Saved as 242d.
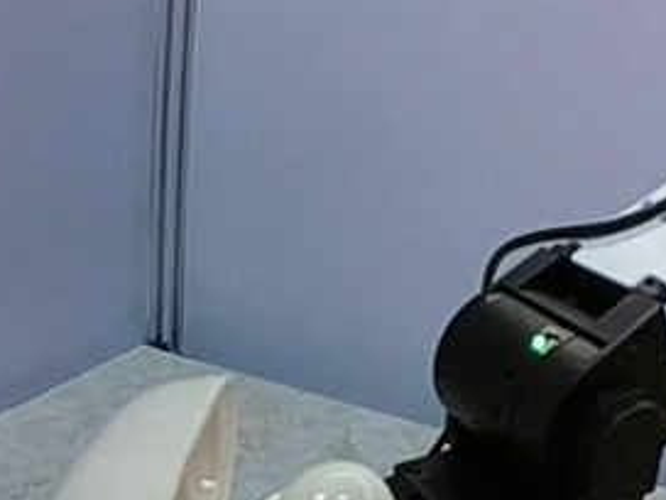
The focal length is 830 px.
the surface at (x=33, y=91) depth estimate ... 75.4 cm.
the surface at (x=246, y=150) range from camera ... 93.2 cm.
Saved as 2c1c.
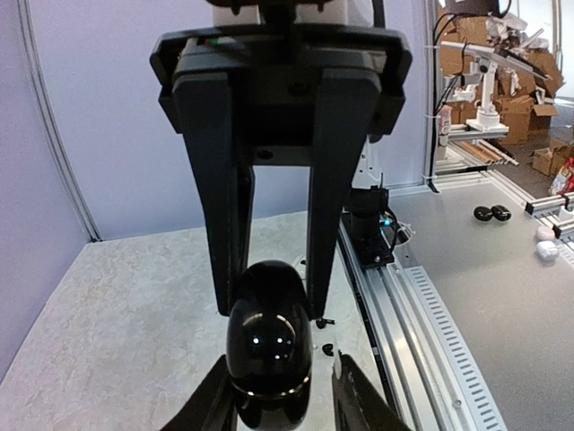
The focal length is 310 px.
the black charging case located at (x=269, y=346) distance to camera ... 6.7 cm.
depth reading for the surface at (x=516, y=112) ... 298.5 cm.
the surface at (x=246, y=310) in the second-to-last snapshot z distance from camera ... 97.4 cm.
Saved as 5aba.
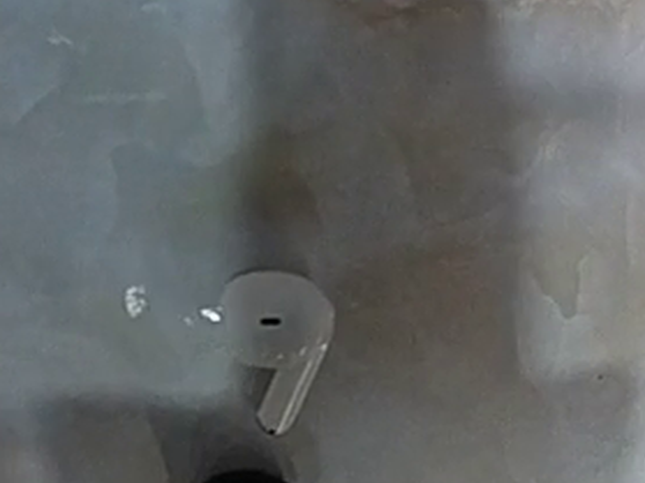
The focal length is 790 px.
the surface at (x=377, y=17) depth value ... 11.3 cm.
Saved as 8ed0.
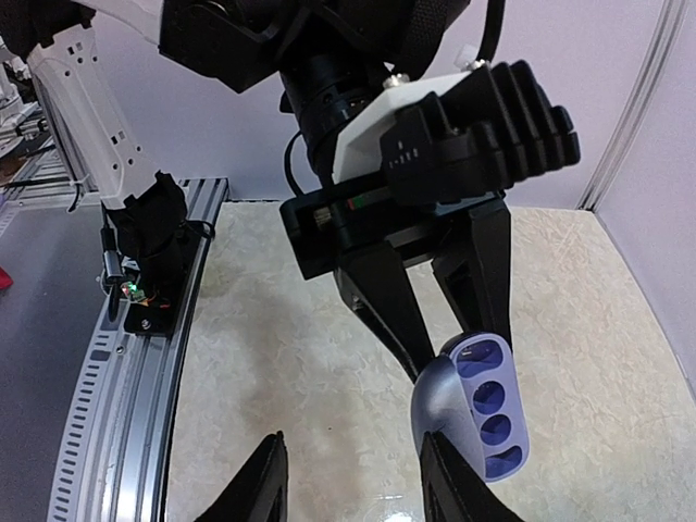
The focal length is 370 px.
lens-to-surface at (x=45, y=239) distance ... 49.8 cm.
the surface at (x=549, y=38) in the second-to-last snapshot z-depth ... 11.7 cm.
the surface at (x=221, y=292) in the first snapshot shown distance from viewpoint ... 98.6 cm.
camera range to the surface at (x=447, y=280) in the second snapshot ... 49.4 cm.
